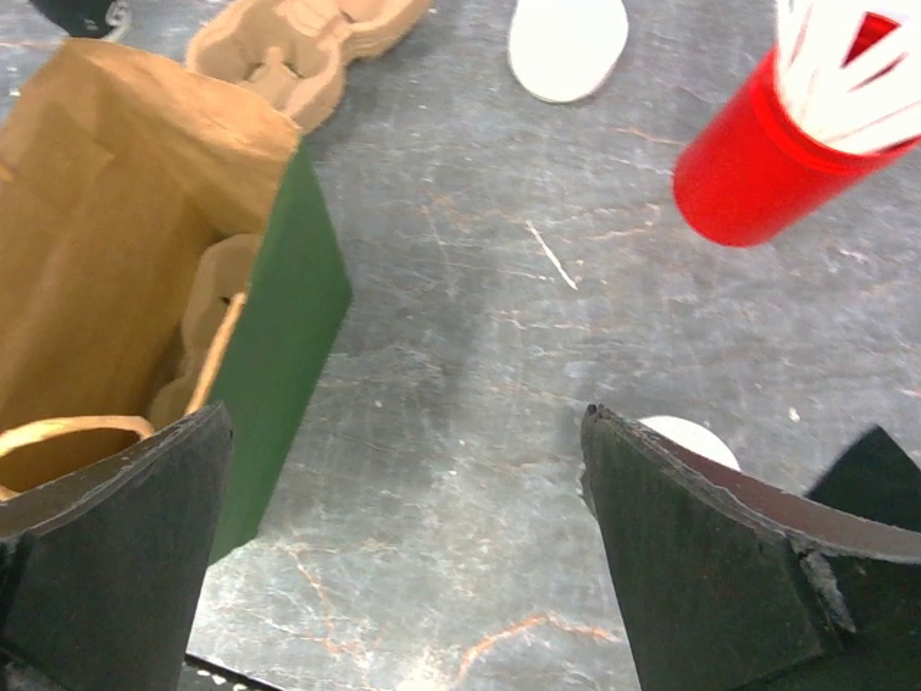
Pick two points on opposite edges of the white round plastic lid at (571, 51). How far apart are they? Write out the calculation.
True size ~ 8.9 cm
Edge pixels: (510, 51), (620, 51)
Apparent size = 620 - 510 = 110 px
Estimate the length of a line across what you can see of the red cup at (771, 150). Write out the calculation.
True size ~ 9.6 cm
Edge pixels: (724, 109), (828, 200)
Apparent size = sqrt((828 - 724)**2 + (200 - 109)**2) = 138 px
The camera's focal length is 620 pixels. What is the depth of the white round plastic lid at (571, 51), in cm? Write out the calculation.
Distance from the camera = focal length * true size / apparent size = 620 * 8.9 / 110 = 50.2 cm
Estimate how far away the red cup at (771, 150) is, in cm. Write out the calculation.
Distance from the camera = focal length * true size / apparent size = 620 * 9.6 / 138 = 43.1 cm
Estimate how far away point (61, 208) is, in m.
0.275
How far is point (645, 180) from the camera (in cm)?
53.2
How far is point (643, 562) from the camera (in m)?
0.110
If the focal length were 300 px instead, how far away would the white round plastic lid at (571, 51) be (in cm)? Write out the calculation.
Distance from the camera = focal length * true size / apparent size = 300 * 8.9 / 110 = 24.3 cm
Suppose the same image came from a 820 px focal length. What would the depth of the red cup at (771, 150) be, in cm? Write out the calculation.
Distance from the camera = focal length * true size / apparent size = 820 * 9.6 / 138 = 57.0 cm
